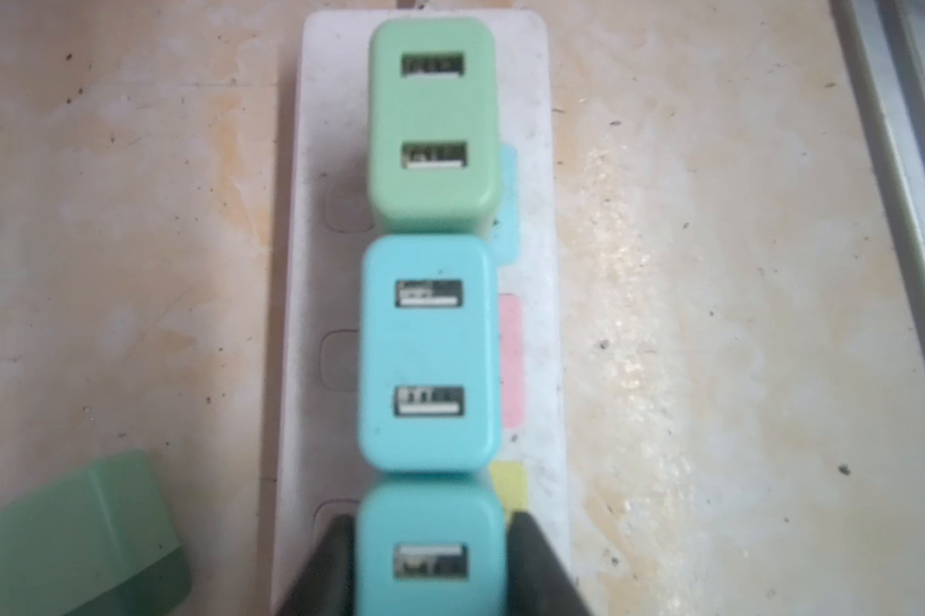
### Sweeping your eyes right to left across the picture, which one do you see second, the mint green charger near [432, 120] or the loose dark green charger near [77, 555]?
The loose dark green charger

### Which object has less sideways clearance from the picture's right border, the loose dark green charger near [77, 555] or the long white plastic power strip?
The long white plastic power strip

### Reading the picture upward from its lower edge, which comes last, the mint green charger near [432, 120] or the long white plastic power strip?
The mint green charger

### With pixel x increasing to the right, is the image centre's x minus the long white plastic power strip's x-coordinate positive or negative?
Positive

